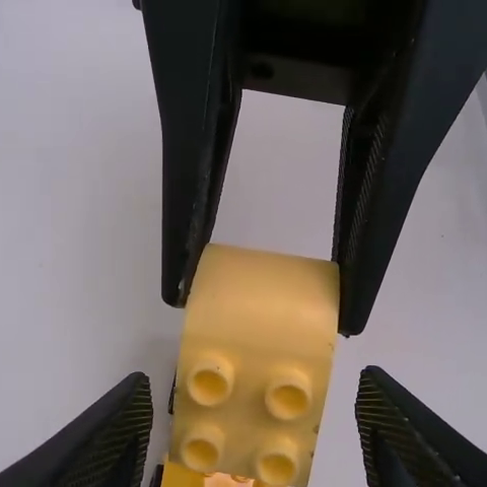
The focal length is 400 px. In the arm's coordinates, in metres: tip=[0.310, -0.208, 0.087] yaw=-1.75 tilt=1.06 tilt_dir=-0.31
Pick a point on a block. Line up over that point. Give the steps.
Block: at (256, 356)
Where the gripper would land: (256, 391)
Error right in the image ~ -0.005 m
Error up in the image ~ 0.002 m
Image right, in the arm's axes = (cos(yaw), sin(yaw)) = (cos(-1.75), sin(-1.75)) = (-0.178, -0.984)
Image up, in the arm's axes = (-sin(yaw), cos(yaw)) = (0.984, -0.178)
Move = error right * image right + error up * image up = -0.005 * (-0.178, -0.984) + 0.002 * (0.984, -0.178) = (0.003, 0.005) m
Target = tip + move = (0.310, -0.208) + (0.003, 0.005) = (0.313, -0.203) m
Distance to move = sqrt(0.003**2 + 0.005**2) = 0.006 m
Already lined up (within 0.02 m)? 0.006 < 0.02, so yes
